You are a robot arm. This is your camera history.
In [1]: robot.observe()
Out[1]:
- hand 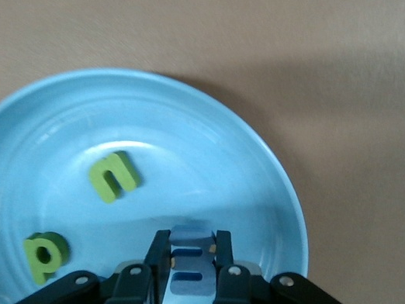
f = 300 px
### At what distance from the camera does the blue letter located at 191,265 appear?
153 mm.

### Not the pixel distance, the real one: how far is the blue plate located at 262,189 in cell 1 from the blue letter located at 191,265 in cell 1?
53 mm.

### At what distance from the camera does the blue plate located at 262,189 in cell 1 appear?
159 mm.

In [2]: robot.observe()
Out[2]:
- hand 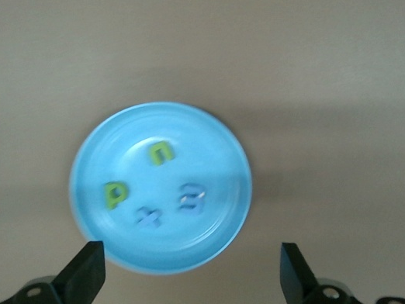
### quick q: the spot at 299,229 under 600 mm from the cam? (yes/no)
Yes.

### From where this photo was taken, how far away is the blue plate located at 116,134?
340 mm.

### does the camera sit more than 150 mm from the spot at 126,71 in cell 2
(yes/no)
Yes.

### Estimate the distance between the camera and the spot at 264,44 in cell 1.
158 mm.

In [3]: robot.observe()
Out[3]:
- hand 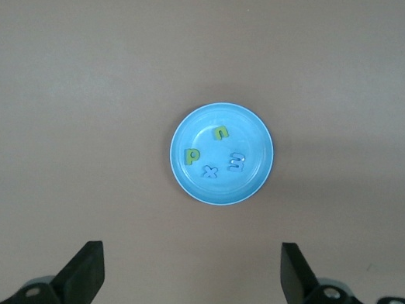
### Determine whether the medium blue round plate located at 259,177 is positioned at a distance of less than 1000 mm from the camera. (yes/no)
Yes.

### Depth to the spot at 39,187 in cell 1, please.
183 mm.

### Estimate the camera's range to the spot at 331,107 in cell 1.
161 mm.

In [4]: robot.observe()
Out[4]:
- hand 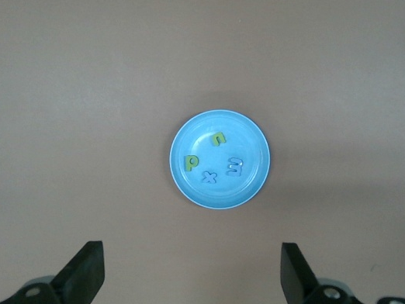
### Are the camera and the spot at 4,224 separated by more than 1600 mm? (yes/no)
No.

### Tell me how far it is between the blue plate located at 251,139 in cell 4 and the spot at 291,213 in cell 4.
182 mm.

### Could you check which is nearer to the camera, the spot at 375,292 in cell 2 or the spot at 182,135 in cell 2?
The spot at 182,135 in cell 2.

